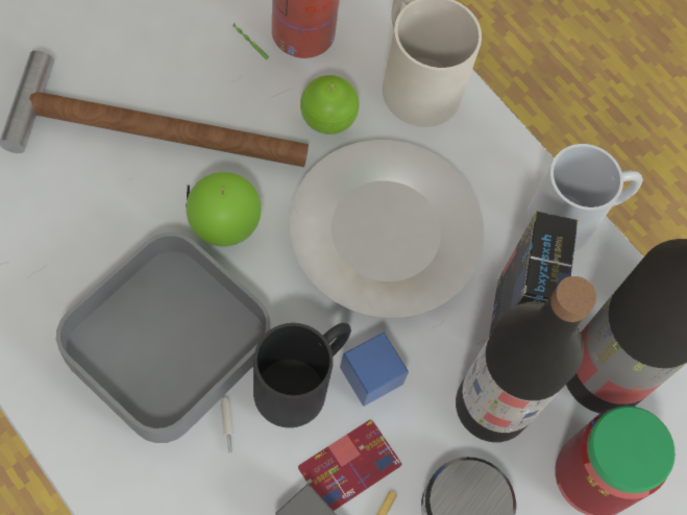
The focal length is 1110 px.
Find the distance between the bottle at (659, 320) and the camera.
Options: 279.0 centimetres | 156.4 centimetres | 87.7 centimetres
87.7 centimetres
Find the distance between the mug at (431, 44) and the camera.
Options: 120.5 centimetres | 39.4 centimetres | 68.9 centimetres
120.5 centimetres
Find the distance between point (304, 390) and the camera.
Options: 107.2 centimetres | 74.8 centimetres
107.2 centimetres
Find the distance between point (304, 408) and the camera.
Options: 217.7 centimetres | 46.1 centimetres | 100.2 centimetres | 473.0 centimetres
100.2 centimetres
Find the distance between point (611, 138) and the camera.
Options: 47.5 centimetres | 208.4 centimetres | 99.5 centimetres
208.4 centimetres
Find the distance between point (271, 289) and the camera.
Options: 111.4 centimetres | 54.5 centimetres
111.4 centimetres
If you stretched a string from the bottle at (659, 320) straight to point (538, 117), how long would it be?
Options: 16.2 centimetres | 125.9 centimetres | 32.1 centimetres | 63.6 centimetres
125.9 centimetres
